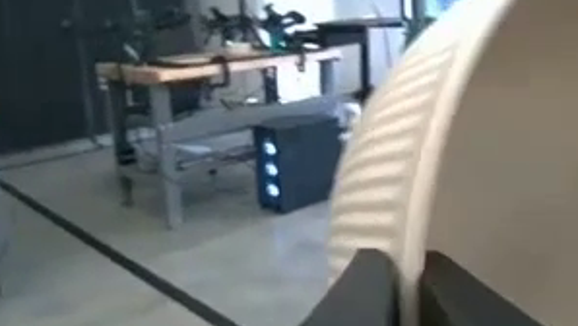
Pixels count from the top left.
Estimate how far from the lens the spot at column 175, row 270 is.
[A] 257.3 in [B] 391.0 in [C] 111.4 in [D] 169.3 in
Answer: C
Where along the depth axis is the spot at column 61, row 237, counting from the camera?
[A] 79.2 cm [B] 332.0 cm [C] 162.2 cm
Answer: B
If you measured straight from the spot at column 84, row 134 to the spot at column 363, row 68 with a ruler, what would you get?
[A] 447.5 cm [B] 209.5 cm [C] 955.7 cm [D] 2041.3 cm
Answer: B
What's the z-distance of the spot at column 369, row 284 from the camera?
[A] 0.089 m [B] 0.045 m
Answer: A
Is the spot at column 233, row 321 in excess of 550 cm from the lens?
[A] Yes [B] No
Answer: B
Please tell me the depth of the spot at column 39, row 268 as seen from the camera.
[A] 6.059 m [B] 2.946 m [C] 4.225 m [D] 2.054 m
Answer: B
